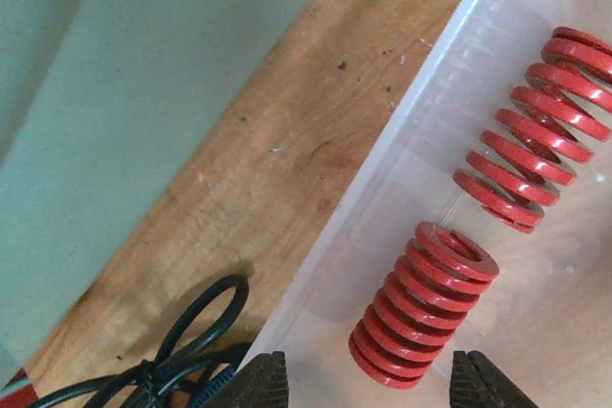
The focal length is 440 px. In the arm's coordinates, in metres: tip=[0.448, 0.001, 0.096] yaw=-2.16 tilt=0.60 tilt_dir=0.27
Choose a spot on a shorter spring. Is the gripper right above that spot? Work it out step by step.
Shorter spring: at (443, 272)
Going straight down, the gripper lands at: (433, 317)
Gap right in the image ≈ 0.004 m
Gap up in the image ≈ 0.014 m
Image right, in the arm's axes = (cos(yaw), sin(yaw)) = (cos(-2.16), sin(-2.16)) = (-0.556, -0.831)
Image up, in the arm's axes = (-sin(yaw), cos(yaw)) = (0.831, -0.556)
Move = gap right × image right + gap up × image up = 0.004 × (-0.556, -0.831) + 0.014 × (0.831, -0.556) = (0.009, -0.011) m
Goal = tip + move = (0.448, 0.001) + (0.009, -0.011) = (0.457, -0.010) m
Length of the move = √(0.009² + (-0.011)²) = 0.014 m
Lined up (within 0.02 m)? 0.014 < 0.02, so yes
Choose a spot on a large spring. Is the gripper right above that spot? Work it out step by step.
Large spring: at (581, 63)
Going straight down, the gripper lands at: (433, 317)
Gap right in the image ≈ 0.039 m
Gap up in the image ≈ 0.073 m
Image right, in the arm's axes = (cos(yaw), sin(yaw)) = (cos(-2.16), sin(-2.16)) = (-0.556, -0.831)
Image up, in the arm's axes = (-sin(yaw), cos(yaw)) = (0.831, -0.556)
Move = gap right × image right + gap up × image up = 0.039 × (-0.556, -0.831) + 0.073 × (0.831, -0.556) = (0.039, -0.073) m
Goal = tip + move = (0.448, 0.001) + (0.039, -0.073) = (0.487, -0.072) m
Length of the move = √(0.039² + (-0.073)²) = 0.083 m
Lined up (within 0.02 m)? 0.083 ≥ 0.02, so no
